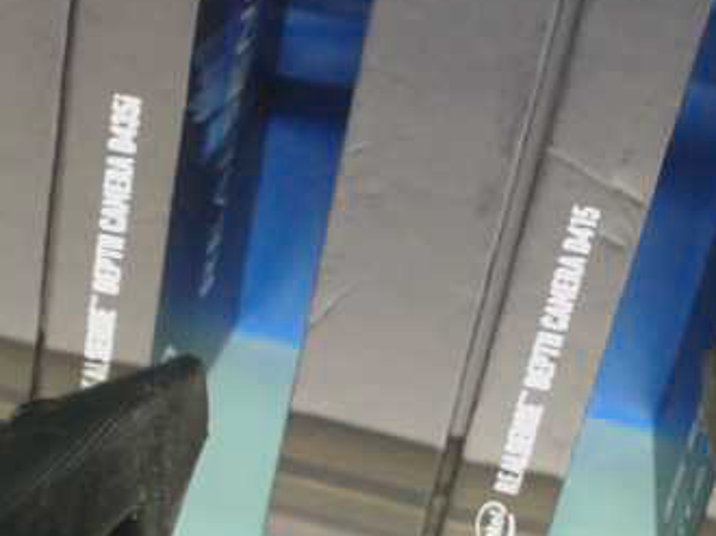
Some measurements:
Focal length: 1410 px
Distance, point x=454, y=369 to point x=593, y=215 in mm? 39
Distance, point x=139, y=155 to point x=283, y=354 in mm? 117
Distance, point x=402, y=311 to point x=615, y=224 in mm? 41
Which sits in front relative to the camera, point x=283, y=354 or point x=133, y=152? point x=133, y=152
